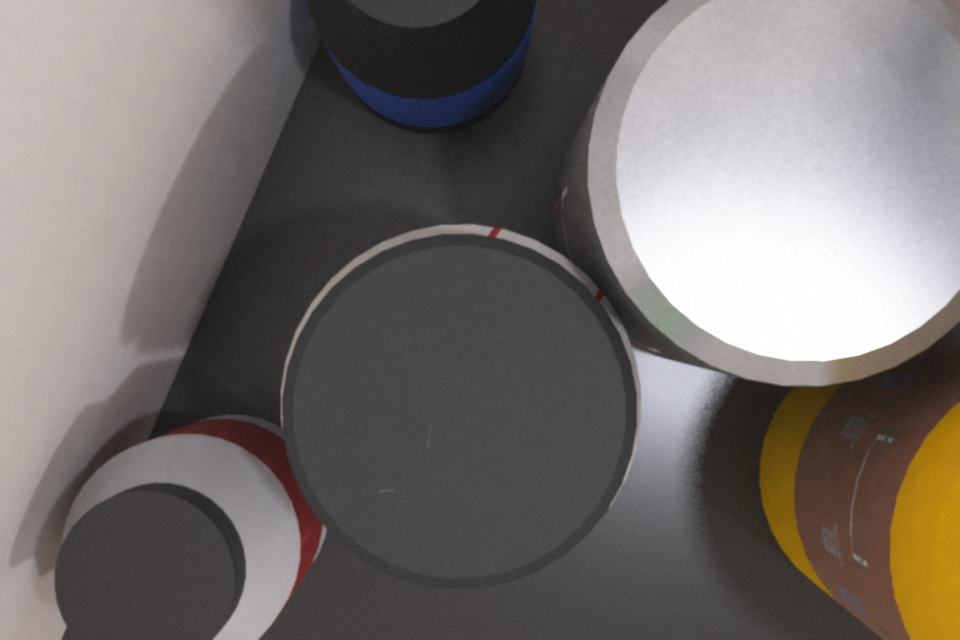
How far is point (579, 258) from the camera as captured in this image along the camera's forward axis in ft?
0.98

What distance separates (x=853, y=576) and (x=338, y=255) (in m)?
0.14

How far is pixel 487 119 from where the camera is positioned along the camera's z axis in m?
0.36

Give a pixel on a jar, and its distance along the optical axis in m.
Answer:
(460,406), 0.250 m

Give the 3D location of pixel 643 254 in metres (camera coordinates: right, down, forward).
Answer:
(0.024, -0.010, 0.239)

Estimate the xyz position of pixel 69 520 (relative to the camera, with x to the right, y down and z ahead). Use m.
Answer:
(-0.075, 0.037, 0.293)

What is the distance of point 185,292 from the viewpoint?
0.33 meters

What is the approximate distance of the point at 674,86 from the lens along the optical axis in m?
0.24

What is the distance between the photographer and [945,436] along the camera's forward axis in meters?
0.24

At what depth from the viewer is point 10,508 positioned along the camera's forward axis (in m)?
0.26

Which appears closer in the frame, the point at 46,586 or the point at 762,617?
the point at 46,586

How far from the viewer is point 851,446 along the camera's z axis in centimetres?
28.4

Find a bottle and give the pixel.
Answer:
(187, 537)

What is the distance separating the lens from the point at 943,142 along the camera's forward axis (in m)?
0.24

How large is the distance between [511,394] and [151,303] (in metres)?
0.09

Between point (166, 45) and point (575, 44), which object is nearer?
point (166, 45)

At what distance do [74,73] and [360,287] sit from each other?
0.218ft

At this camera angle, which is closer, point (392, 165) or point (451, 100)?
point (451, 100)

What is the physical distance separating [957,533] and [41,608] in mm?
188
